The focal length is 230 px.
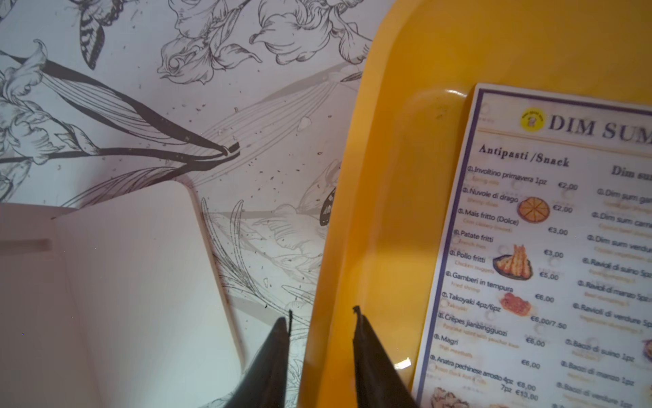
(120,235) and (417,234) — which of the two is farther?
(120,235)

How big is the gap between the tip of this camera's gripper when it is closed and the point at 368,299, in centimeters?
6.5

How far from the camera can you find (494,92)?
0.461ft

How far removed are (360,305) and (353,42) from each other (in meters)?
0.168

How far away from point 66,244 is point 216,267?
0.105 m

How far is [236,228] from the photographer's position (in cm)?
17.0

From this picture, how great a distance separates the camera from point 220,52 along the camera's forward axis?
17.3 centimetres

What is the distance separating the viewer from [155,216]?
174 mm

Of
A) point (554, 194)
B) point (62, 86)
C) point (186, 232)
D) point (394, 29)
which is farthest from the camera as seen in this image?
point (62, 86)

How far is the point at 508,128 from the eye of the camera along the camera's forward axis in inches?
5.49

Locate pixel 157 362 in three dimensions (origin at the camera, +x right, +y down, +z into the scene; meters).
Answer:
(-0.120, 0.111, 0.169)

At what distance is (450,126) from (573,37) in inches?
2.40

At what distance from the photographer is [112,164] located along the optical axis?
0.608 feet

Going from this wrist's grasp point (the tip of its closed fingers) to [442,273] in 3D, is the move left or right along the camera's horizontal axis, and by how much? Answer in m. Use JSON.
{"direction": "right", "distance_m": 0.077}

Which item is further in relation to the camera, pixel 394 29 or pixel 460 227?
pixel 460 227

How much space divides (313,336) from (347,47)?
167mm

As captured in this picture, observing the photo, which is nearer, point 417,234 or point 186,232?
point 417,234

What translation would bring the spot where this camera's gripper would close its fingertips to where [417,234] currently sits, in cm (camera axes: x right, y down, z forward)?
(6.3, -3.0, 5.3)

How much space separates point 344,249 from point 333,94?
114 mm

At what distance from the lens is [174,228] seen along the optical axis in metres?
0.173

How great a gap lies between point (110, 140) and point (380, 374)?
241 mm

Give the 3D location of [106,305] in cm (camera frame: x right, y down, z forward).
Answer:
(-15.5, 7.2, 16.6)

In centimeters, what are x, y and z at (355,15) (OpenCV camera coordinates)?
(2.5, -12.1, 16.0)

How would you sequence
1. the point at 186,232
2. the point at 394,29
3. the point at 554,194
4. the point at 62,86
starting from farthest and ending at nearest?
the point at 62,86
the point at 186,232
the point at 554,194
the point at 394,29

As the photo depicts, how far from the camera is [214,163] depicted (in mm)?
173

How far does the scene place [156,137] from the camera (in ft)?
0.591

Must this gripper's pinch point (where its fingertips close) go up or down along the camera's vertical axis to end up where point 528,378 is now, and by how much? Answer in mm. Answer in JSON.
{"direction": "down", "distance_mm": 48}
